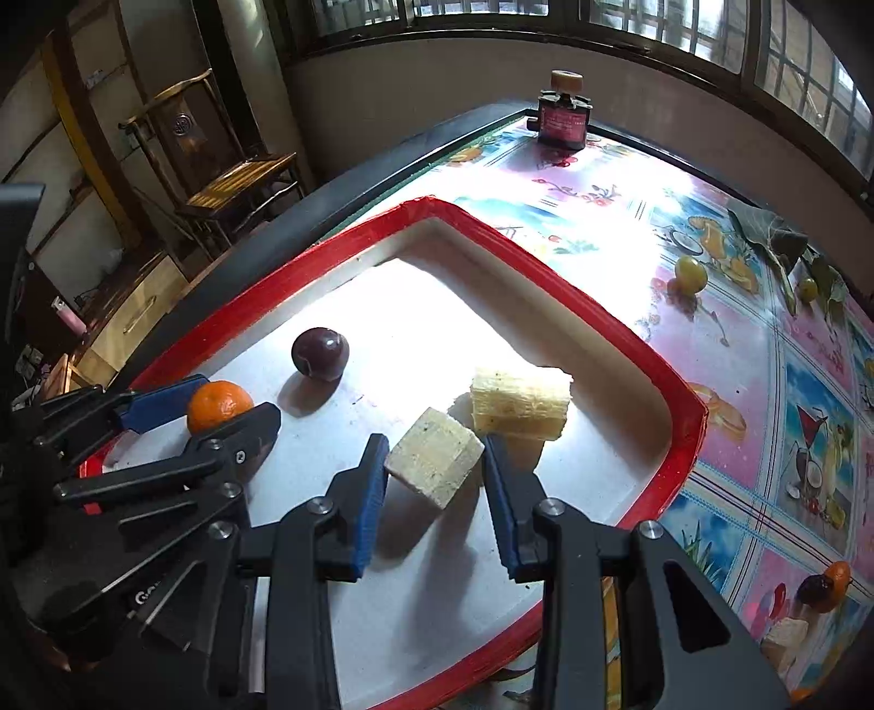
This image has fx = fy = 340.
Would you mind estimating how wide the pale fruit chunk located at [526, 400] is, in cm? 3.5cm
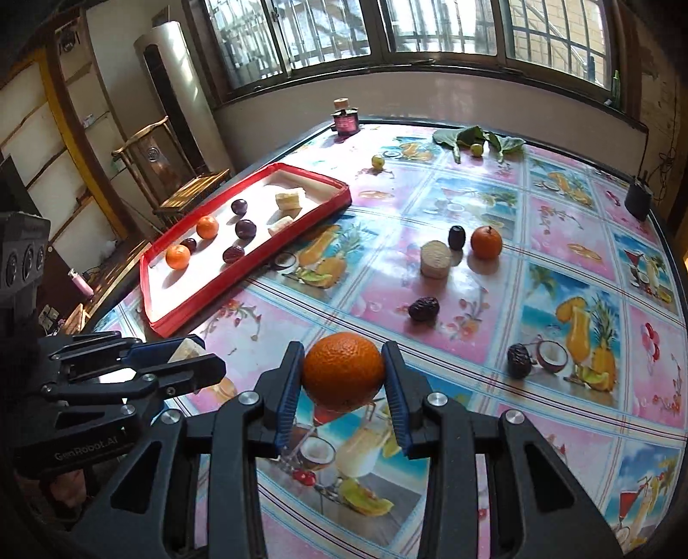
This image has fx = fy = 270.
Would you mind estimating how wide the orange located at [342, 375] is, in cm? 3.4cm
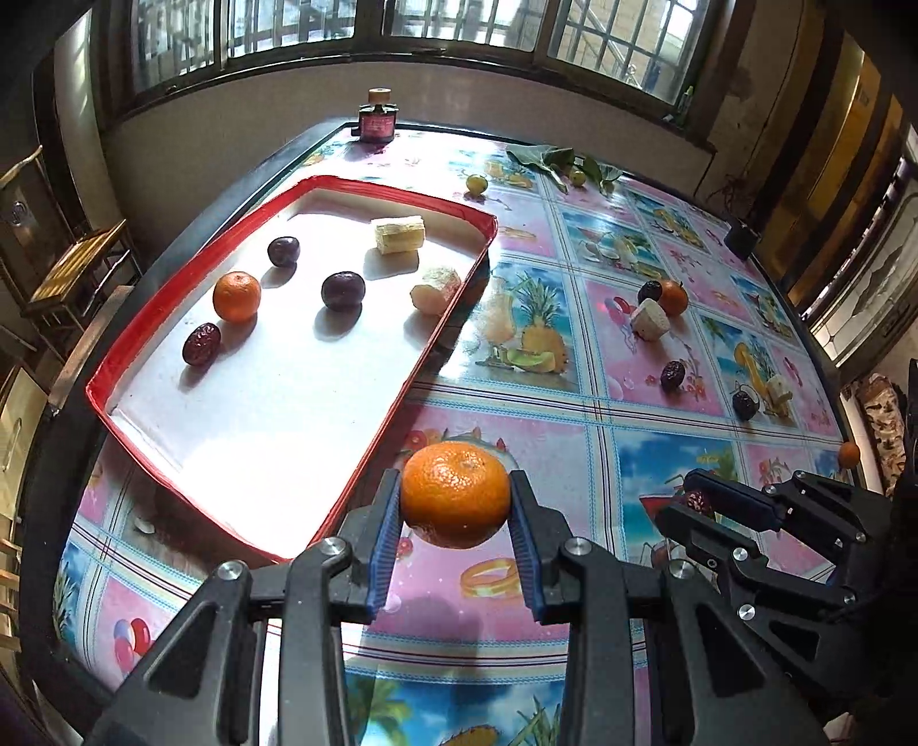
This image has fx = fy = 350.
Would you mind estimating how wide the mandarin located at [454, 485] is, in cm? 3.4cm
